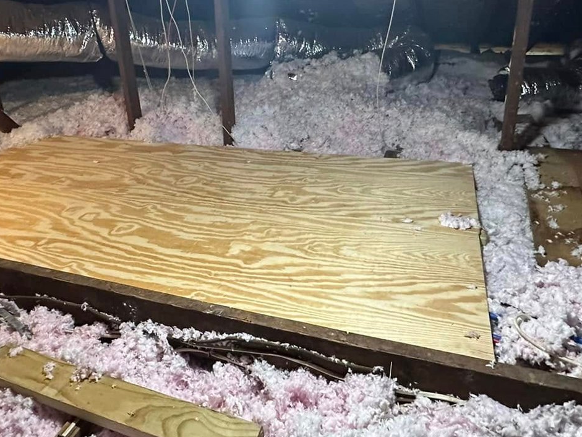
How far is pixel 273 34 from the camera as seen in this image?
10.1ft

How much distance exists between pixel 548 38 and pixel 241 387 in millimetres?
3679

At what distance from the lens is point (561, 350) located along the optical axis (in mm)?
1215

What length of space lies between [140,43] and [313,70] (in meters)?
1.18

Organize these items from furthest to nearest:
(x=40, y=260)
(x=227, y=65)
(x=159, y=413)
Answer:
(x=227, y=65) > (x=40, y=260) > (x=159, y=413)

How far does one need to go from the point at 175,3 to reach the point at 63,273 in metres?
2.60

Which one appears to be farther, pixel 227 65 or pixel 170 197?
pixel 227 65

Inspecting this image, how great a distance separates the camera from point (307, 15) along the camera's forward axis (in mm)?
3531

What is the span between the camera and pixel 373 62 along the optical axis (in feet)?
9.80

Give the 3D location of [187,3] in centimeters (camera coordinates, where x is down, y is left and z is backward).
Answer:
(-159, 78, -312)

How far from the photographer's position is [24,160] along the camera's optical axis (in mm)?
2196

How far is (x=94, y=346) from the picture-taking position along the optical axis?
1.28 meters

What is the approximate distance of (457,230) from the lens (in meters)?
1.58

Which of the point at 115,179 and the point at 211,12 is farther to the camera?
the point at 211,12

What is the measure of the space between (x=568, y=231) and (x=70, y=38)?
2940 millimetres

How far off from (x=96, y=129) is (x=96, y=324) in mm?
1846

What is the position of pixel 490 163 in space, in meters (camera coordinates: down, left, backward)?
(-0.27, -0.89, -2.16)

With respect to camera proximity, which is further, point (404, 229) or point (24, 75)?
point (24, 75)

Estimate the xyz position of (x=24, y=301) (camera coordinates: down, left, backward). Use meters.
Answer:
(0.25, 0.85, -1.46)

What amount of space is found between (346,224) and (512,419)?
72 cm

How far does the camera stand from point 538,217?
178 cm

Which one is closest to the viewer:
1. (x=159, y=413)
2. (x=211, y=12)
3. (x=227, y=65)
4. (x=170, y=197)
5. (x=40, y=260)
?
(x=159, y=413)

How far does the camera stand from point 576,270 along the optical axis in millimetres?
1465
